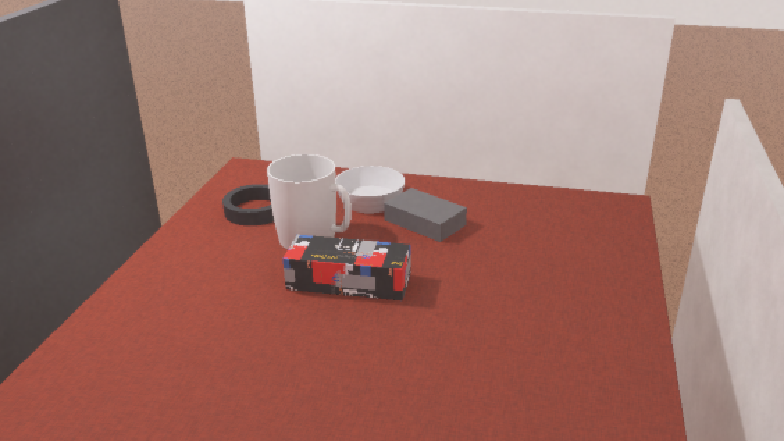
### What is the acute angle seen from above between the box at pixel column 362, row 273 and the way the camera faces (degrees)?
79

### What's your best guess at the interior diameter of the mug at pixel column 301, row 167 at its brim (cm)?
9.3

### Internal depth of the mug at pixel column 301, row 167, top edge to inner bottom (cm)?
10.8

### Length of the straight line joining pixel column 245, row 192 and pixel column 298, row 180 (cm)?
13.8

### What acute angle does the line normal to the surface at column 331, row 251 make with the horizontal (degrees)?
90

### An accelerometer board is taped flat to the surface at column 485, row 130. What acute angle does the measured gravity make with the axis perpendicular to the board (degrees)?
90

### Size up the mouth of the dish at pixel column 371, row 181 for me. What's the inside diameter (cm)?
11.1

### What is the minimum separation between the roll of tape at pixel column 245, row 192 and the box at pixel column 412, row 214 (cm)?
16.2

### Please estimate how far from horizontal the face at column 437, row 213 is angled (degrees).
1

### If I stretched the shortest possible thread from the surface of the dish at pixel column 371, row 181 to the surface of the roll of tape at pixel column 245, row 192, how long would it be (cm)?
8.2

